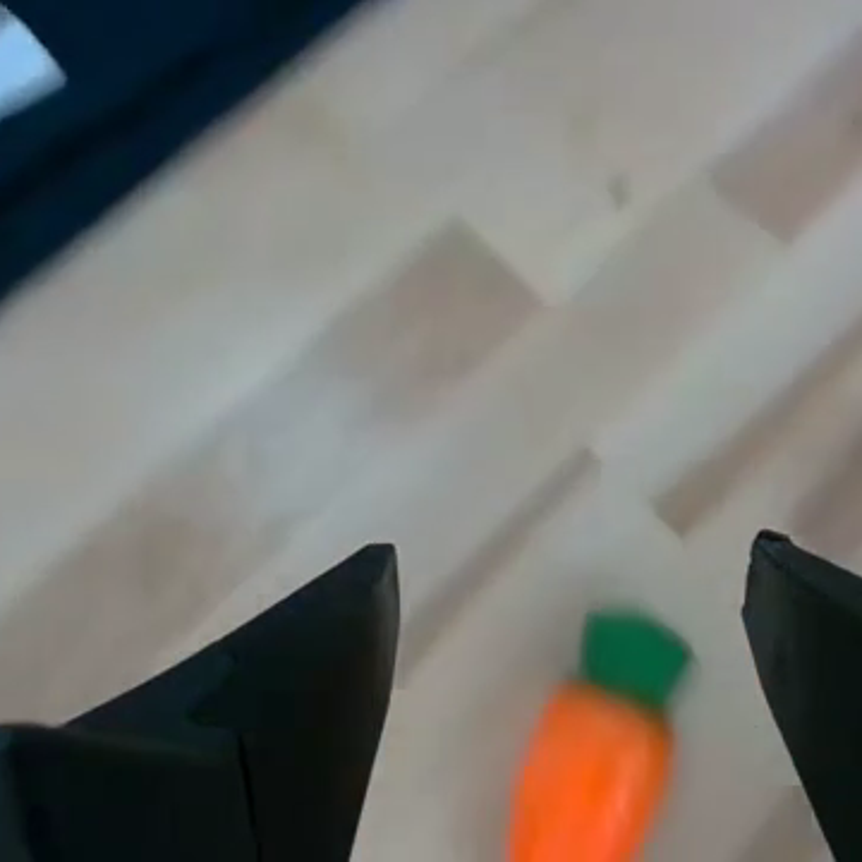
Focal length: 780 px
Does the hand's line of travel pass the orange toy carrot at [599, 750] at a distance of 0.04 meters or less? No
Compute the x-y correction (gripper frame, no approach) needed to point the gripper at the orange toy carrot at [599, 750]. Move the gripper 1.7 centimeters to the right and 9.0 centimeters down.
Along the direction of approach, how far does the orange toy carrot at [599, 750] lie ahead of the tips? Close to 6.6 centimeters.
